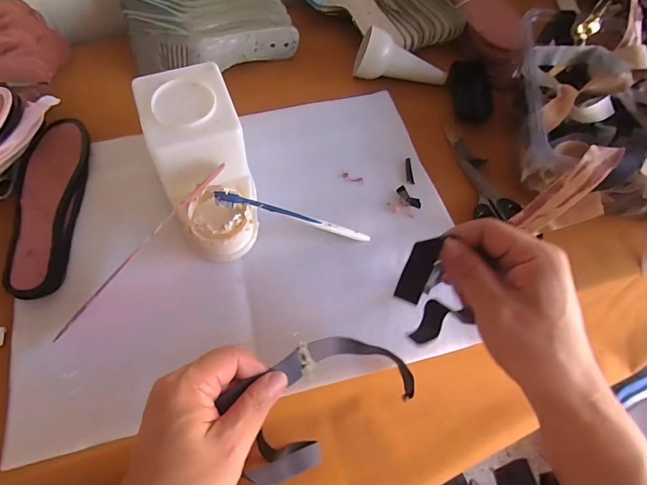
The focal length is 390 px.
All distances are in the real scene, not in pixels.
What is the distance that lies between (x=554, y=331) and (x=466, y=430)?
10.91 inches

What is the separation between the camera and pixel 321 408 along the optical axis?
1.551 ft

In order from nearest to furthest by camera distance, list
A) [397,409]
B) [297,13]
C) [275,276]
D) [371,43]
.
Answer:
[275,276] < [397,409] < [371,43] < [297,13]

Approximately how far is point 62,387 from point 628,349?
2.346ft

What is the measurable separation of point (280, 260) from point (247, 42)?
330 mm

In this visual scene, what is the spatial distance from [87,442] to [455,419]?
0.41 meters

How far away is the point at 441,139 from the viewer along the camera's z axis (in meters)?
0.56

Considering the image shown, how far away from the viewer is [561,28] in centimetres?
55.7

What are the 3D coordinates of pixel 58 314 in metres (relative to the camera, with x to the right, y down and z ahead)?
(-0.283, 0.077, 0.390)

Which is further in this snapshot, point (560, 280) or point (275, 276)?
point (275, 276)

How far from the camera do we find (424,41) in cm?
62.3

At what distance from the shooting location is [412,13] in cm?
61.0

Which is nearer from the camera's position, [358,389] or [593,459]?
[593,459]

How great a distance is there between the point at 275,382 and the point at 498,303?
0.525ft

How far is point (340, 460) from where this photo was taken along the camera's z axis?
44.4cm

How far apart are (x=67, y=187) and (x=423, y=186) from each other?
0.45 m

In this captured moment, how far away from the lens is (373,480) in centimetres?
43.6

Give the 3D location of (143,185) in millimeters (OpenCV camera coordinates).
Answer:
(-228, -72, 472)

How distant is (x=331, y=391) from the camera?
0.49m

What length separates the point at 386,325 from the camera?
0.43 m

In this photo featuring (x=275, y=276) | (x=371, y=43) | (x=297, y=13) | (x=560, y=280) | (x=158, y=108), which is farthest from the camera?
(x=297, y=13)

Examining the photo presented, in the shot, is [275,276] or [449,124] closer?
[275,276]

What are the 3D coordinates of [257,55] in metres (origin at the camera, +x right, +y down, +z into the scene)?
(-0.101, -0.280, 0.577)
